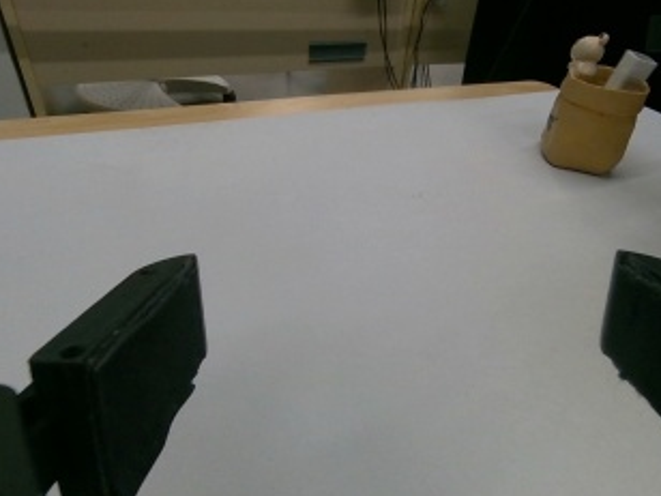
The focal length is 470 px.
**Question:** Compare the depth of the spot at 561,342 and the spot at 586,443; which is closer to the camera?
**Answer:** The spot at 586,443.

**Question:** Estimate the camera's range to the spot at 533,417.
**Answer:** 20.2 centimetres.

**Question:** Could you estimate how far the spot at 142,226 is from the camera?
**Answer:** 29.4 centimetres.

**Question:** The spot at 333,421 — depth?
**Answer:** 19.4 centimetres.

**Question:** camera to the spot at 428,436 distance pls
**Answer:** 19.1 centimetres.

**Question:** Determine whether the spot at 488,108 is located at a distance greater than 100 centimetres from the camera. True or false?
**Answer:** False.

